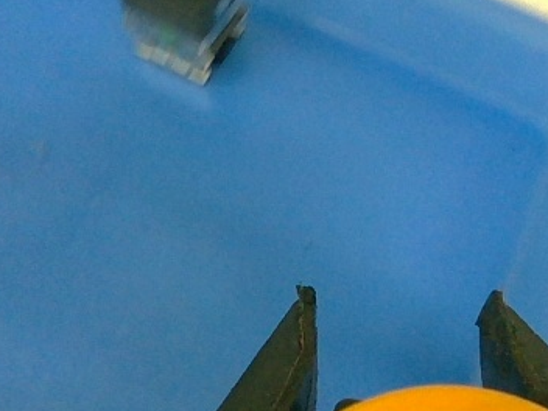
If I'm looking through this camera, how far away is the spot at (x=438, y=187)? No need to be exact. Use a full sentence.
The spot at (x=438, y=187) lies at roughly 0.22 m from the camera.
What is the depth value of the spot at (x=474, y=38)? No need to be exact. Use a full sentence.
The spot at (x=474, y=38) has a depth from the camera of 0.23 m.
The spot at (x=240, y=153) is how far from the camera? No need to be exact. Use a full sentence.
Looking through the camera, the spot at (x=240, y=153) is about 0.22 m away.
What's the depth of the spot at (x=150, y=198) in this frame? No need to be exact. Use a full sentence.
Along the camera's viewing axis, the spot at (x=150, y=198) is 0.22 m out.
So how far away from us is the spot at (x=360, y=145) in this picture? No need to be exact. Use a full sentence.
Looking through the camera, the spot at (x=360, y=145) is about 0.23 m away.
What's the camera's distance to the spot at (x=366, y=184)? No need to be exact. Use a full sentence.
The camera sees the spot at (x=366, y=184) at a depth of 0.22 m.
